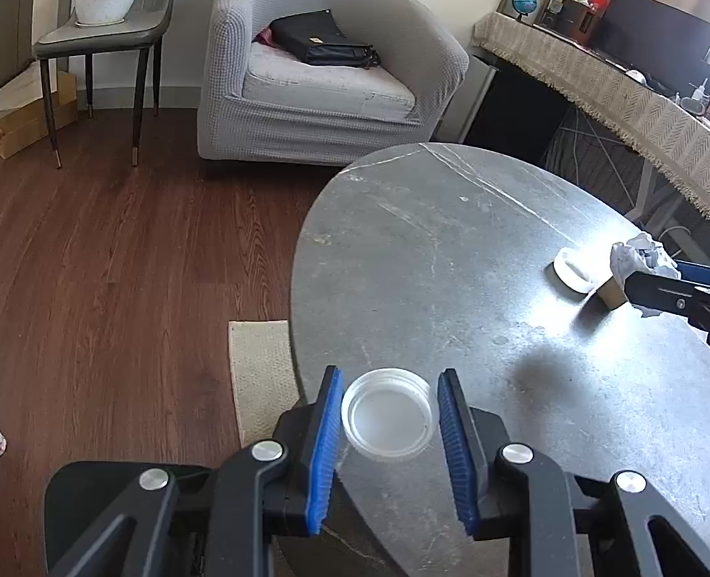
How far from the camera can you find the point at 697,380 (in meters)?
0.224

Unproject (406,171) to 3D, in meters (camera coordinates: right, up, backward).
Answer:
(0.041, 0.096, -0.305)

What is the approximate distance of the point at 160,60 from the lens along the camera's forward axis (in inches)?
44.34

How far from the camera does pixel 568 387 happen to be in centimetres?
18.9

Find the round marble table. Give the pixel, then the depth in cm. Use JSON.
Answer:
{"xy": [457, 254], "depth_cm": 24.4}

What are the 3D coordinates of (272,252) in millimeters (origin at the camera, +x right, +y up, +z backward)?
(-207, 90, -954)

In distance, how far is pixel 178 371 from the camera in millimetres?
676

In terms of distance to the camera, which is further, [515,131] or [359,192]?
[515,131]

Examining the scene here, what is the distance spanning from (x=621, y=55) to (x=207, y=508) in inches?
73.74

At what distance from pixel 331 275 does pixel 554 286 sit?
0.531 ft

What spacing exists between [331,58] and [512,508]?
3.888ft

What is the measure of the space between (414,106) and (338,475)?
3.544 ft

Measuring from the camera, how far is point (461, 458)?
0.268ft

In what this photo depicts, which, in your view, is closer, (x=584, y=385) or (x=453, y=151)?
(x=584, y=385)

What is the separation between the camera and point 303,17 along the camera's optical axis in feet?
3.557

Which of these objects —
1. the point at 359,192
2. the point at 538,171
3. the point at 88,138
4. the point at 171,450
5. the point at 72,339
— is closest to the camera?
the point at 359,192

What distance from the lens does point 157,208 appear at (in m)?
0.958

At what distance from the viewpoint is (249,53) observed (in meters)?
0.794

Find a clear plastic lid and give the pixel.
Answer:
[387, 421]
